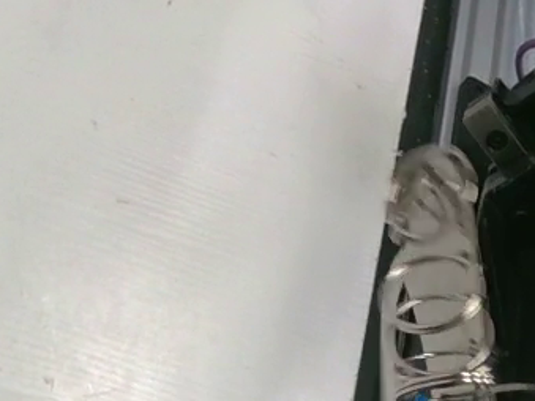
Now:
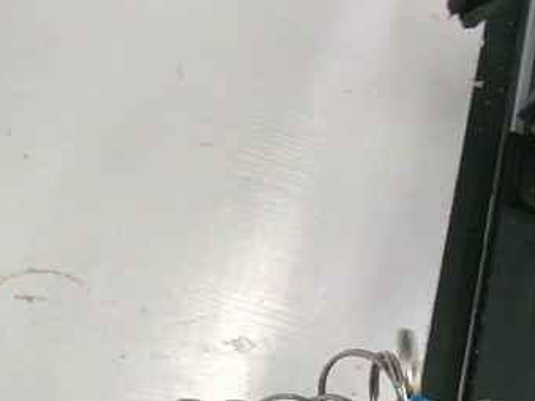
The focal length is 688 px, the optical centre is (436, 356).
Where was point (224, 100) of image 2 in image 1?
[143, 155]
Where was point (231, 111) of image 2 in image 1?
[149, 167]
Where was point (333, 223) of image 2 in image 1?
[256, 290]
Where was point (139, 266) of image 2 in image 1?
[43, 331]
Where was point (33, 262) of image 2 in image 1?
out of view
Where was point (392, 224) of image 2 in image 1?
[315, 293]
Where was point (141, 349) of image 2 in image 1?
out of view
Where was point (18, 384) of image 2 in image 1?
out of view
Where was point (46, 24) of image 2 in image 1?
out of view
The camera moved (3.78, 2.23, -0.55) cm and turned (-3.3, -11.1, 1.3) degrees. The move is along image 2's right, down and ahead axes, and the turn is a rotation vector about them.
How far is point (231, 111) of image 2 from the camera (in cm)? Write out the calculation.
Same point in image 1: (149, 167)
Lens distortion: small
Corrected for the turn = (149, 167) rotated by (3.3, 11.1, -1.3) degrees = (288, 141)
Disparity in x = 288 - 231 = 57 px
Pixels from centre = 288 - 436 = -148 px
Depth = (focal length * move right - pixels from centre * move ahead) / disparity = (688 * 3.78 - (-148) * (-0.55)) / 57 = (2600.64 - 81.4) / 57 = 2519.24 / 57 = 44.2 cm
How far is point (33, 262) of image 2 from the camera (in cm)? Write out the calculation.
Same point in image 1: out of view, so can't triangulate
Depth ≈ 38.2 cm
